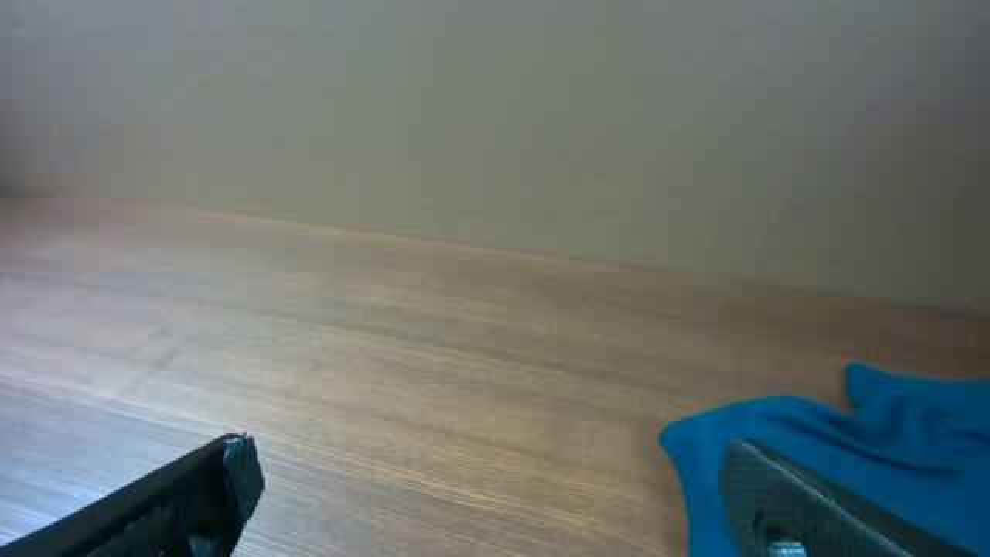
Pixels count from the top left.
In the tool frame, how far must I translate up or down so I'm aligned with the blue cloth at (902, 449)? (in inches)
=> down 7 in
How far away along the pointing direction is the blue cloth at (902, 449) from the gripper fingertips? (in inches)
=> 8 in
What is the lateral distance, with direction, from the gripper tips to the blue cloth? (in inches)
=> right 11 in
